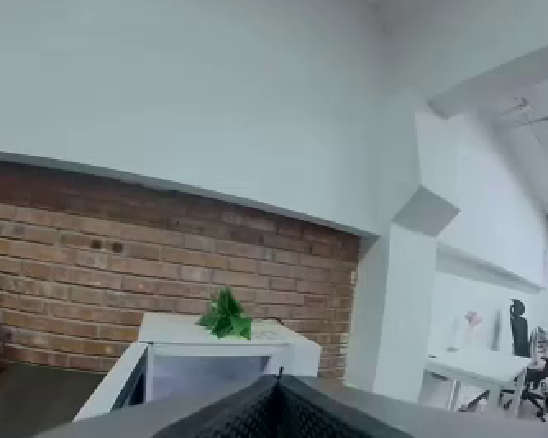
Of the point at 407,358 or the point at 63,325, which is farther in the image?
the point at 407,358

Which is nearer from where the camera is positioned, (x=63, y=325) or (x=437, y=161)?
(x=63, y=325)

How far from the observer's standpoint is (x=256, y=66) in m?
0.949

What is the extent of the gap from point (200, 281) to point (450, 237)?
4.988 feet

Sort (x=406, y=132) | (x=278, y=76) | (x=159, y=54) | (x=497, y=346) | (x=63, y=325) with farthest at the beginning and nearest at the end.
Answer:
(x=497, y=346)
(x=406, y=132)
(x=278, y=76)
(x=159, y=54)
(x=63, y=325)

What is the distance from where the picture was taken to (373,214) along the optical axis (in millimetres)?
1098

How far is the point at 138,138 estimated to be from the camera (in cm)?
71.0

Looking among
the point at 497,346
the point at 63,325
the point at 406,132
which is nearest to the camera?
the point at 63,325

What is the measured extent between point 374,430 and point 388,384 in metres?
1.224

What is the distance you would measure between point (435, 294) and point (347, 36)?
175.9 centimetres

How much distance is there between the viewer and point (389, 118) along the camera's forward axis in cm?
120.3

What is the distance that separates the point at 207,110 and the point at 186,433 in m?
0.911

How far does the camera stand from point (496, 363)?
3.558ft

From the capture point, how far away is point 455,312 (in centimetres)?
163.1

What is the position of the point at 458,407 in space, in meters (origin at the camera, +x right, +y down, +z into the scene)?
(1.648, 1.599, 1.473)

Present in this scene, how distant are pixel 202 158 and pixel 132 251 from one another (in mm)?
390

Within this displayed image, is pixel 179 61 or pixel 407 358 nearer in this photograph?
pixel 179 61

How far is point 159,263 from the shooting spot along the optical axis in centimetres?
79.8

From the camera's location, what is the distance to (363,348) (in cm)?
100.5

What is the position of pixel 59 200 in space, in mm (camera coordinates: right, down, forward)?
(-708, -84, 682)

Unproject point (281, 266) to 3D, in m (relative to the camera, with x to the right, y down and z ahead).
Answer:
(0.030, 0.195, 1.001)

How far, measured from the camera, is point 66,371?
56.8 centimetres

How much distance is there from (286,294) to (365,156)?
734mm
